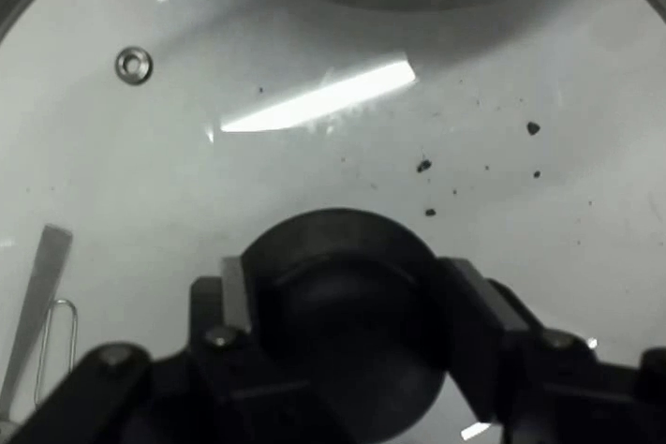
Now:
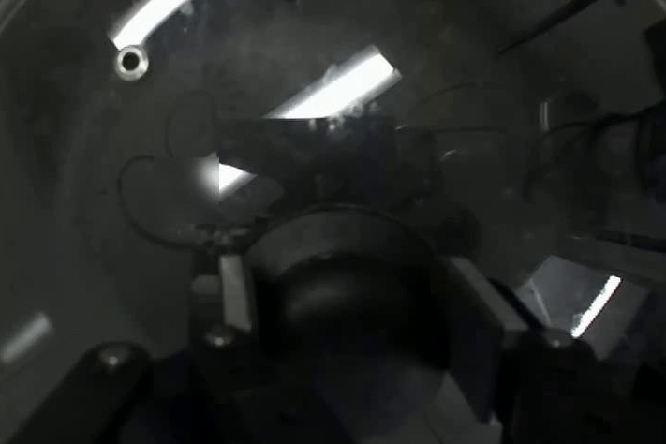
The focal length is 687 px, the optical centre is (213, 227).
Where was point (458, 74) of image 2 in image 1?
out of view
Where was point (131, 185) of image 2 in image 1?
out of view
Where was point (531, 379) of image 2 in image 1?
on the gripper
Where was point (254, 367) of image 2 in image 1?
on the gripper
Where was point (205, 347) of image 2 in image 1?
on the gripper
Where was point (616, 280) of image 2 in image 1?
out of view
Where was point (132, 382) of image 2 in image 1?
on the gripper
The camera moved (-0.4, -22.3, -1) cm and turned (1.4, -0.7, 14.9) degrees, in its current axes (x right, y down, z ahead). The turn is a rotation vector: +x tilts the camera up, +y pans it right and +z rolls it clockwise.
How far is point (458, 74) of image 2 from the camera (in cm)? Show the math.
Match in image 1: out of view, so can't triangulate
Depth by eye ≈ 21.2 cm
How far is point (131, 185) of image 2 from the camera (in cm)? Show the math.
Match in image 1: out of view, so can't triangulate
Depth by eye ≈ 22.1 cm
